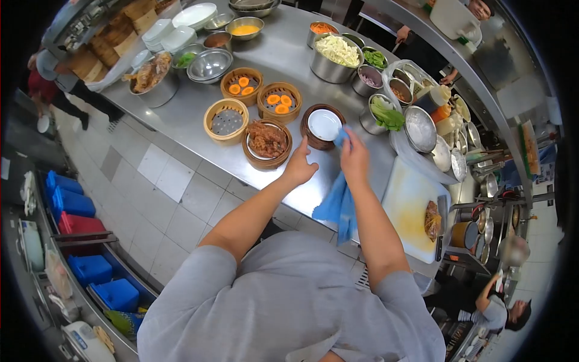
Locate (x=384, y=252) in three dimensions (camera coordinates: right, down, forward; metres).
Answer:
(0.207, 0.146, 0.335)

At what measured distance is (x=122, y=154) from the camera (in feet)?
4.58

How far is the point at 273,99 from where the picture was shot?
0.57m

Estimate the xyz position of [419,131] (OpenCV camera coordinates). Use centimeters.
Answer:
(52.8, -20.7, 57.5)

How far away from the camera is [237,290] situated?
21.6 cm

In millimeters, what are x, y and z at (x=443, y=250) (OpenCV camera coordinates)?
(725, 306, 581)

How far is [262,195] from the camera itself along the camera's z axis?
1.446 feet

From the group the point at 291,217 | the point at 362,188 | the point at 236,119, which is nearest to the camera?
the point at 362,188

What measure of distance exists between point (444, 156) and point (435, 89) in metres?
0.29

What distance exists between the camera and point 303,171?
49.1 centimetres

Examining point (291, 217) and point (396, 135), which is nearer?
point (396, 135)

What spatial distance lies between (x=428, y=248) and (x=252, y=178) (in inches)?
29.53

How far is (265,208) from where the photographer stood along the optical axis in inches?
17.04

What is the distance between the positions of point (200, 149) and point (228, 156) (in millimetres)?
109

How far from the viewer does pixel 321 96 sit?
2.515 feet

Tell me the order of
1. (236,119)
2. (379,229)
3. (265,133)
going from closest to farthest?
(379,229), (265,133), (236,119)

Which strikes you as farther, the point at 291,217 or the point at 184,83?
the point at 291,217

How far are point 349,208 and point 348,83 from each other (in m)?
0.52

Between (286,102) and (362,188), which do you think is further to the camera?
(286,102)

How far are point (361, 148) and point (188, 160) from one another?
1.43 metres

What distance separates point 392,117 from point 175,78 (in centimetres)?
84.3

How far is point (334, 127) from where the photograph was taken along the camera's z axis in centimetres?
56.1

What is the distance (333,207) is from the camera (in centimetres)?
57.0
